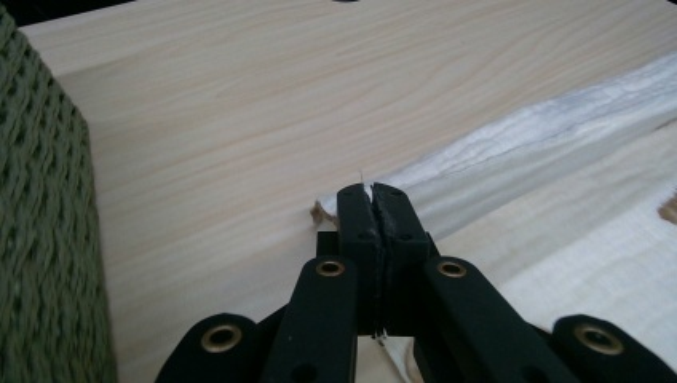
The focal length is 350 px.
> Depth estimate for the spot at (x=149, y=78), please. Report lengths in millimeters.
The spot at (x=149, y=78) sits about 264 mm away.
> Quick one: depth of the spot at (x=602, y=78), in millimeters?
The depth is 256 mm.
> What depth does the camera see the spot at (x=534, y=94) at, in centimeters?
About 25 cm from the camera.
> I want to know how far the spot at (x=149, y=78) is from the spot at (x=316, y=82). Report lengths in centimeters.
Somewhere around 13 cm.
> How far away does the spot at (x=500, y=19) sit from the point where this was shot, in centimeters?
Roughly 31 cm from the viewpoint.
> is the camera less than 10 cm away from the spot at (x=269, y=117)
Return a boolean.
false
